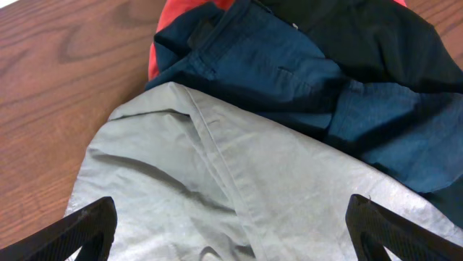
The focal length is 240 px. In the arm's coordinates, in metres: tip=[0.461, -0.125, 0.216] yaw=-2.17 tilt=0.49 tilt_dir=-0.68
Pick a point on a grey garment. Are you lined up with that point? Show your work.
Grey garment: at (230, 189)
Spot straight below the gripper: (223, 175)
Gap right in the image: about 0.007 m
Gap up in the image: about -0.014 m
Image right, in the arm's axes = (cos(yaw), sin(yaw)) = (cos(-2.17), sin(-2.17)) = (-0.564, -0.826)
Image up, in the arm's axes = (-sin(yaw), cos(yaw)) = (0.826, -0.564)
Move = gap right * image right + gap up * image up = 0.007 * (-0.564, -0.826) + (-0.014) * (0.826, -0.564) = (-0.016, 0.002) m
New position = tip + move = (0.461, -0.125) + (-0.016, 0.002) = (0.445, -0.123) m
Distance to move = sqrt((-0.016)^2 + 0.002^2) = 0.016 m
Lined up (within 0.02 m)? 0.016 < 0.02, so yes
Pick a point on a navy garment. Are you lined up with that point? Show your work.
Navy garment: at (234, 54)
Spot straight below the gripper: (223, 175)
Gap right in the image: about 0.011 m
Gap up in the image: about 0.131 m
Image right, in the arm's axes = (cos(yaw), sin(yaw)) = (cos(-2.17), sin(-2.17)) = (-0.564, -0.826)
Image up, in the arm's axes = (-sin(yaw), cos(yaw)) = (0.826, -0.564)
Move = gap right * image right + gap up * image up = 0.011 * (-0.564, -0.826) + 0.131 * (0.826, -0.564) = (0.102, -0.083) m
New position = tip + move = (0.461, -0.125) + (0.102, -0.083) = (0.563, -0.208) m
Distance to move = sqrt(0.102^2 + (-0.083)^2) = 0.132 m
Lined up (within 0.02 m)? 0.132 >= 0.02, so no
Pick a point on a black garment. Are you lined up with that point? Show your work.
Black garment: at (383, 44)
Spot straight below the gripper: (223, 175)
Gap right in the image: about 0.219 m
Gap up in the image: about 0.167 m
Image right, in the arm's axes = (cos(yaw), sin(yaw)) = (cos(-2.17), sin(-2.17)) = (-0.564, -0.826)
Image up, in the arm's axes = (-sin(yaw), cos(yaw)) = (0.826, -0.564)
Move = gap right * image right + gap up * image up = 0.219 * (-0.564, -0.826) + 0.167 * (0.826, -0.564) = (0.014, -0.275) m
New position = tip + move = (0.461, -0.125) + (0.014, -0.275) = (0.475, -0.400) m
Distance to move = sqrt(0.014^2 + (-0.275)^2) = 0.275 m
Lined up (within 0.02 m)? 0.275 >= 0.02, so no
